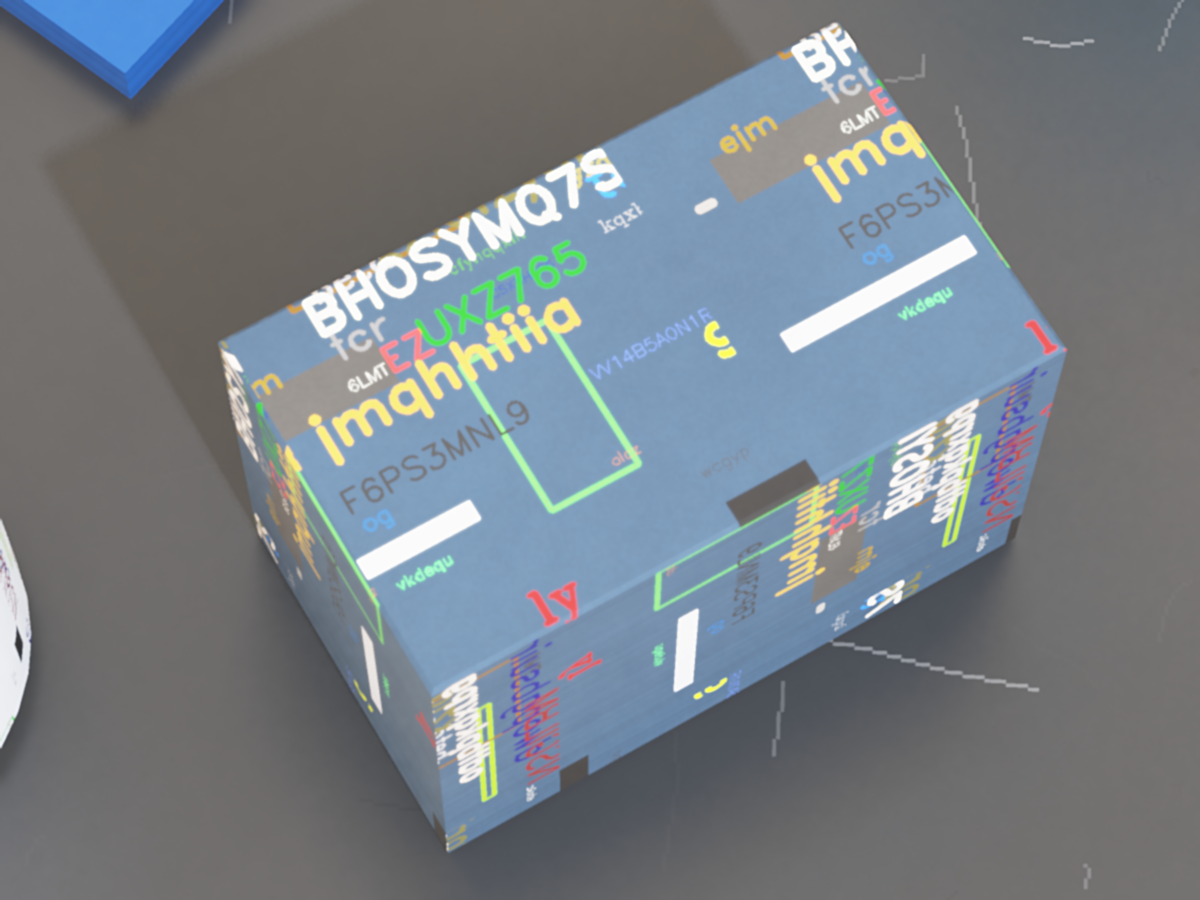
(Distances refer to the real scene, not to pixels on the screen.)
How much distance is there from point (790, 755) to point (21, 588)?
0.132m

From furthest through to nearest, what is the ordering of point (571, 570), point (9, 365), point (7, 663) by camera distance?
point (9, 365), point (7, 663), point (571, 570)

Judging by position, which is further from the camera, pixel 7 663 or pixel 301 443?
pixel 7 663

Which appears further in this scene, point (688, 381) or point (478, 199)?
point (478, 199)

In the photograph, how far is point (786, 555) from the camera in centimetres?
60.2

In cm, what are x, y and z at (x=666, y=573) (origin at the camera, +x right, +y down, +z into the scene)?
(1.0, 1.9, 57.9)

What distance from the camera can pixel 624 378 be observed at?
588mm

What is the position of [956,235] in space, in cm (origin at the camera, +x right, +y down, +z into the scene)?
(5.5, -3.3, 59.8)

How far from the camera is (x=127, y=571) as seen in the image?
0.660m

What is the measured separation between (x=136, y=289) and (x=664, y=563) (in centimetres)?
14.6

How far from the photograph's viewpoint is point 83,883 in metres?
0.638

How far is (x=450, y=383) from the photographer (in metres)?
0.588

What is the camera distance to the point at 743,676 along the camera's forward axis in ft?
2.115

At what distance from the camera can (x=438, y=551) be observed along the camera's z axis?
0.577 m

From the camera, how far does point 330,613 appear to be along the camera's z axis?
0.626 meters

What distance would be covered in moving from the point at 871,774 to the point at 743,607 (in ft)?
0.163

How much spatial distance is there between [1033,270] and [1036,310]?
0.299ft

